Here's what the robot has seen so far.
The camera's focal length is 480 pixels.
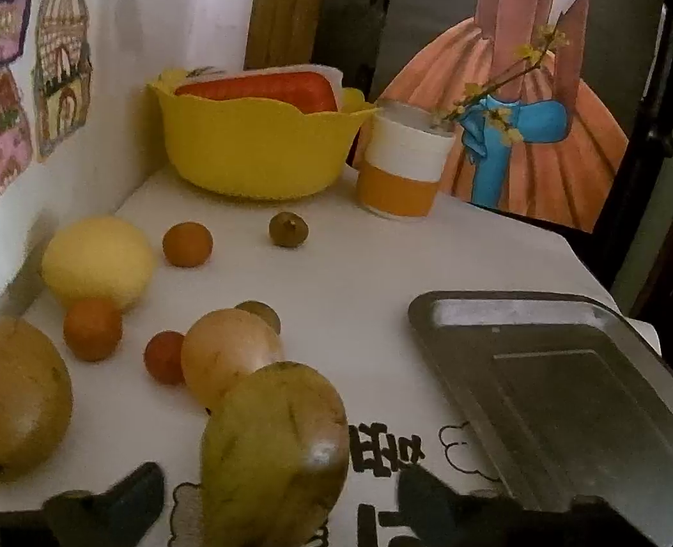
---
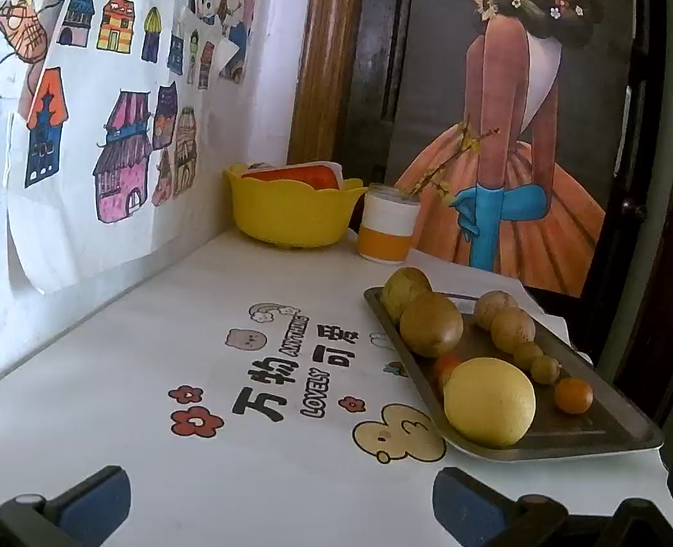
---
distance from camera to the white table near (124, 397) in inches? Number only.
10.3
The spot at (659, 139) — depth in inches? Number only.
41.4
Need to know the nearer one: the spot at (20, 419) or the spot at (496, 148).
spot at (20, 419)
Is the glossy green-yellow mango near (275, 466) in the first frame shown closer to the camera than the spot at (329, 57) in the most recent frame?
yes
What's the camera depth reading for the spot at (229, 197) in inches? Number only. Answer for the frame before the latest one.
16.8
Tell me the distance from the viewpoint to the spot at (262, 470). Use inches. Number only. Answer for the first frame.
5.1
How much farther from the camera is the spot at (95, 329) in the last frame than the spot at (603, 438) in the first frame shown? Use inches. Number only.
3.9
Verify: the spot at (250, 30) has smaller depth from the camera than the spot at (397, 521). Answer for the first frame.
no
